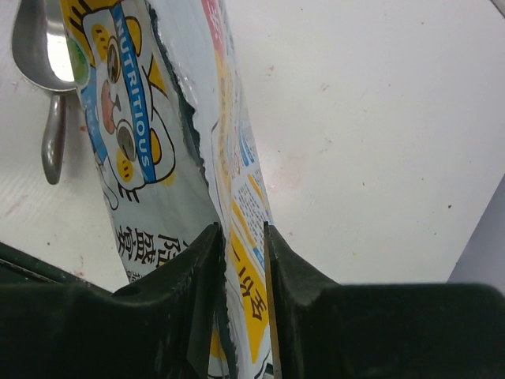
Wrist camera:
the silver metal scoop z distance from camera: 0.33 m
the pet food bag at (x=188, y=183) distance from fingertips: 0.04 m
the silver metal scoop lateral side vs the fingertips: Left
